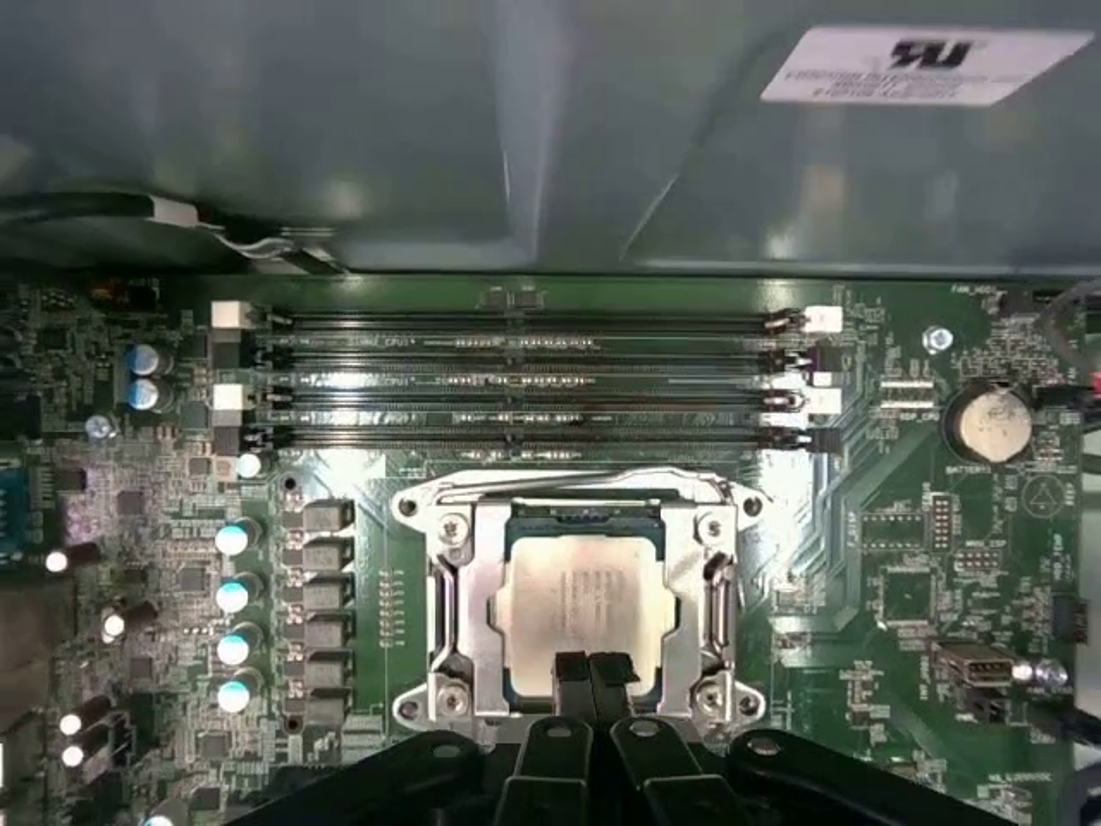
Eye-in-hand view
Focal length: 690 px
Prompt: How much jaw opening does the round coin battery require, in m? Number only.
Response: 0.024

Prompt: What is the distance between the cpu cover @ (465,594) and the round coin battery @ (984,419), measured point to point, in m? Number only.
Response: 0.149

Prompt: In this picture, how far from the camera is the cpu cover, in m? Number only.
Response: 0.181

